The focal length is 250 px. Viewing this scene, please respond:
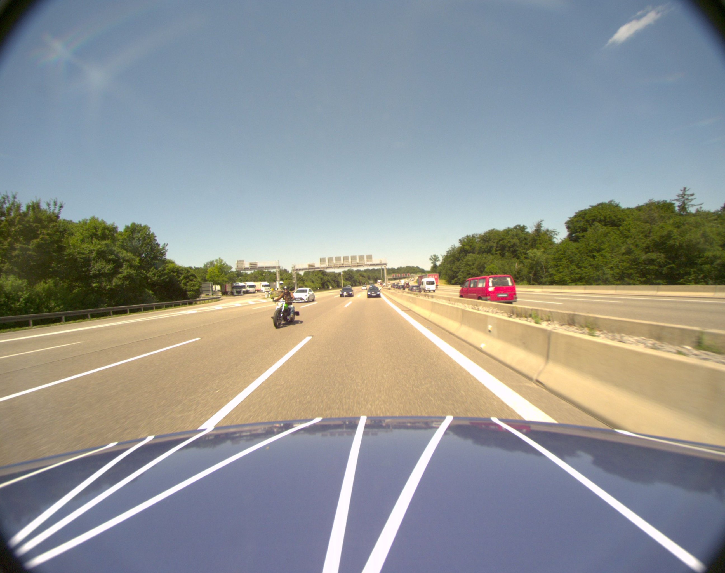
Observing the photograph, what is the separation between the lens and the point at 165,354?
265 inches

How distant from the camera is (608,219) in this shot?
7493 cm

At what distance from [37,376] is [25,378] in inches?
5.9

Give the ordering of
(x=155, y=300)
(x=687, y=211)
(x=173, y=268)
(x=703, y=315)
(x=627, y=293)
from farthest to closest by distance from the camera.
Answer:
(x=687, y=211)
(x=173, y=268)
(x=155, y=300)
(x=627, y=293)
(x=703, y=315)

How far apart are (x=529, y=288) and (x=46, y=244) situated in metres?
34.4

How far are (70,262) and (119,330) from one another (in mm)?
19915

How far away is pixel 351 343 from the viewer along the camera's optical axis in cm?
747

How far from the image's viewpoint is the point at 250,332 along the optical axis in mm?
9711

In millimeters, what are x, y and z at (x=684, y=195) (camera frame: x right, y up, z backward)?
(72564, 21128, -57636)

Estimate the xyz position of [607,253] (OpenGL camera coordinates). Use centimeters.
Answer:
(5970, 866, -6227)

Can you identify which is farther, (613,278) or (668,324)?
(613,278)

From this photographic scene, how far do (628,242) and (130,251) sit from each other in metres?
91.6

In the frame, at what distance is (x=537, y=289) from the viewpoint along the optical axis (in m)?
11.2

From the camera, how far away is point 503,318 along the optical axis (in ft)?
26.1

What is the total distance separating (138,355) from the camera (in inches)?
265

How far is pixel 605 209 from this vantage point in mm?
79417

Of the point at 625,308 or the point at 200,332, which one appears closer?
the point at 200,332

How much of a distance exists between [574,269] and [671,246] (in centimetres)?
1734

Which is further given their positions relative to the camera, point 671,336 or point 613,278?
point 613,278

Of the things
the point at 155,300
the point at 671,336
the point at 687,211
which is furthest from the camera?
the point at 687,211

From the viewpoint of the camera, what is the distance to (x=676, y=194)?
192 feet

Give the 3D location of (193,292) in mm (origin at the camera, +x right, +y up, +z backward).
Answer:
(-28583, -584, -42608)

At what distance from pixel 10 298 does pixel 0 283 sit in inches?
49.0
